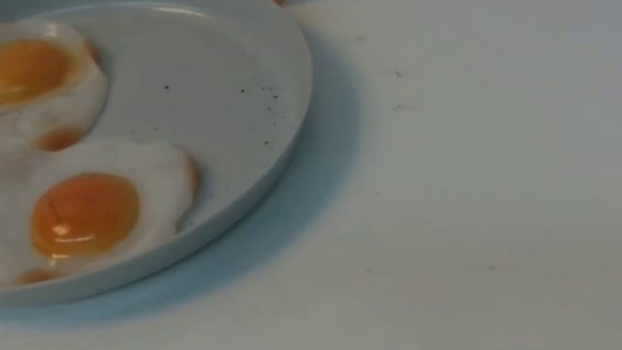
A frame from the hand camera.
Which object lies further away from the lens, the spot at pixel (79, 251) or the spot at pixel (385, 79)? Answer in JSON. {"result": "spot at pixel (385, 79)"}
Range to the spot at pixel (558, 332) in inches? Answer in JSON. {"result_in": 10.3}
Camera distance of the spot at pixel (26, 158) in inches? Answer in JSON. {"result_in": 13.4}
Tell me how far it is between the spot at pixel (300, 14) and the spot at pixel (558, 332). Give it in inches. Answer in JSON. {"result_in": 8.1}
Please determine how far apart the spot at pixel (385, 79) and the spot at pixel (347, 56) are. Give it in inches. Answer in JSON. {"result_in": 0.9}
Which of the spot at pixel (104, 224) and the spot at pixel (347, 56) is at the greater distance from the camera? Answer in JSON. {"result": "spot at pixel (347, 56)"}
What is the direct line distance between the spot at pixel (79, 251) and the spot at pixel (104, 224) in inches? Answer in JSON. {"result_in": 0.5}
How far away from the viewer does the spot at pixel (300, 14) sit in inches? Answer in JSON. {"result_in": 16.0}
